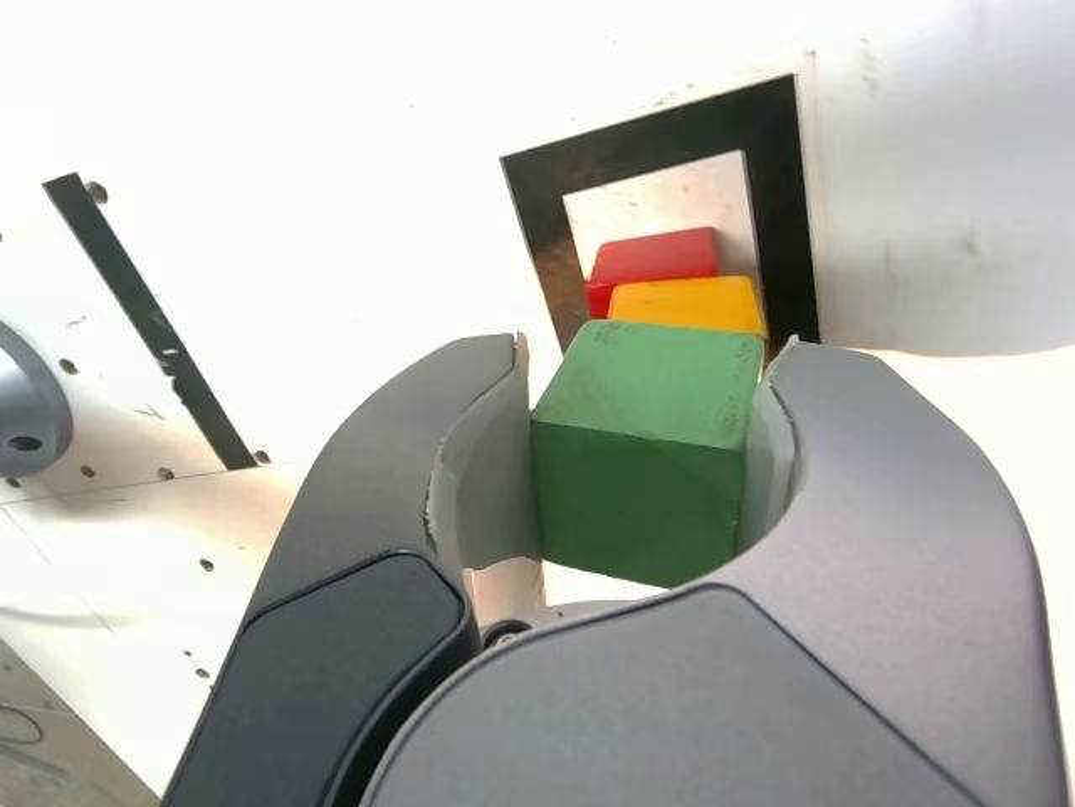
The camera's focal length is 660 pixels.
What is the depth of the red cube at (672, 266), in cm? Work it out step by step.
Physical size ≈ 4.2 cm
Edges: (589, 281), (720, 259)
Size in the image = √((720 - 589)² + (281 - 259)²) = 133 px
Distance = focal length × physical size / size in the image = 660 × 4.2 / 133 = 20.8 cm
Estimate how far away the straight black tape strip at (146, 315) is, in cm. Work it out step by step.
Physical size ≈ 14.9 cm
Edges: (58, 178), (243, 467)
Size in the image = √((243 - 58)² + (467 - 178)²) = 343 px
Distance = focal length × physical size / size in the image = 660 × 14.9 / 343 = 28.7 cm
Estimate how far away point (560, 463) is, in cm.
12.1
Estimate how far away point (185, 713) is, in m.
0.485
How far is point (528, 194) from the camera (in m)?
0.233
